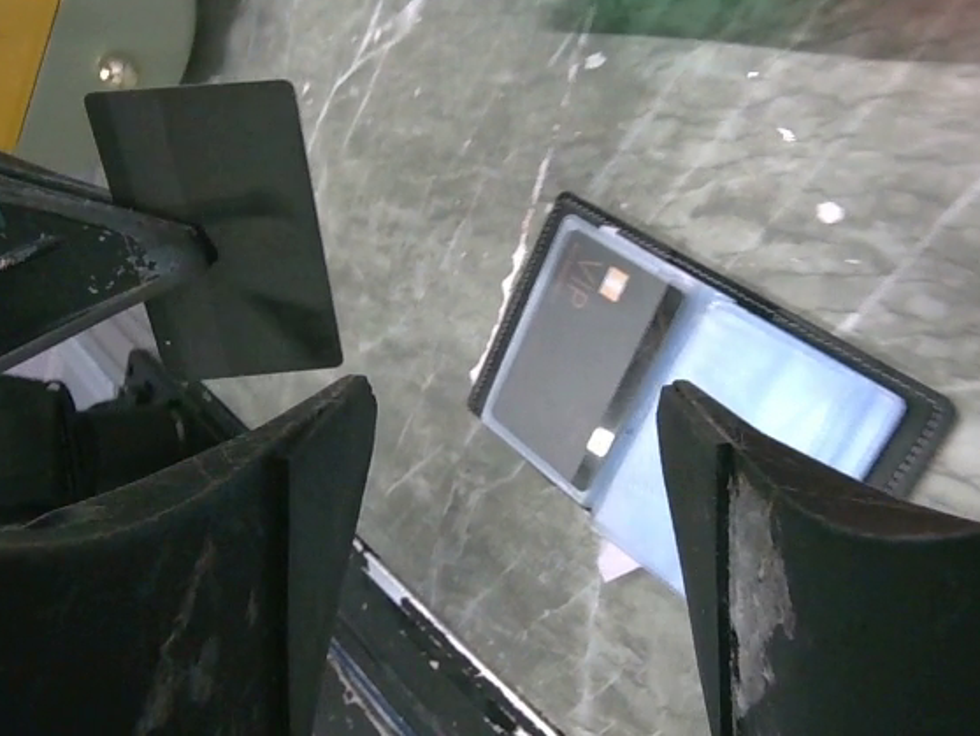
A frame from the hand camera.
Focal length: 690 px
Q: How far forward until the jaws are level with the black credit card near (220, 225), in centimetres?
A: Looks like 5.8 cm.
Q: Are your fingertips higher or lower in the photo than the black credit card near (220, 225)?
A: The fingertips are lower in the photo.
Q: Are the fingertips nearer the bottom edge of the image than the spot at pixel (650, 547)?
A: No.
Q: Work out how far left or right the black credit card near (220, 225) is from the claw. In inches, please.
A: 3.4 in to the left, roughly.
